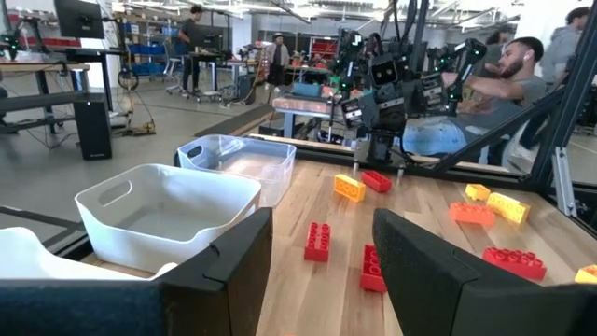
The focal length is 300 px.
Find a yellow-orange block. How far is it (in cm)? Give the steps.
Pixel: (349, 187)
Edge pixels: (334, 181), (364, 194)
Apparent size = √((364 - 334)² + (194 - 181)²) = 33 px
Actual size ≈ 6.7 cm
Depth = focal length × actual size / apparent size = 300 × 6.7 / 33 = 60.9 cm
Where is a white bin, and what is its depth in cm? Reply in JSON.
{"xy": [156, 211], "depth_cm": 46.8}
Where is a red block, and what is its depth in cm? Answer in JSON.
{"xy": [517, 261], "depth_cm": 39.7}
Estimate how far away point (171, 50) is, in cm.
458.8
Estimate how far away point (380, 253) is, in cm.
10.0
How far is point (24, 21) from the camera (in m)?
2.894
